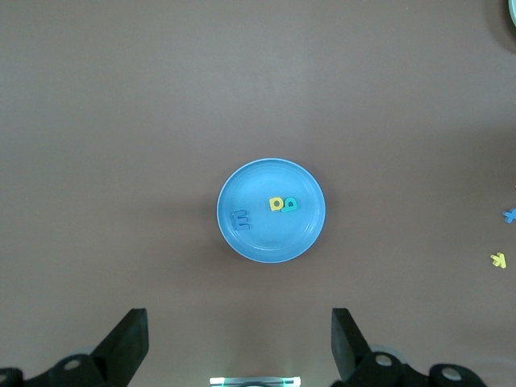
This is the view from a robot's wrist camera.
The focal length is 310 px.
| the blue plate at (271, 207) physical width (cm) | 20 |
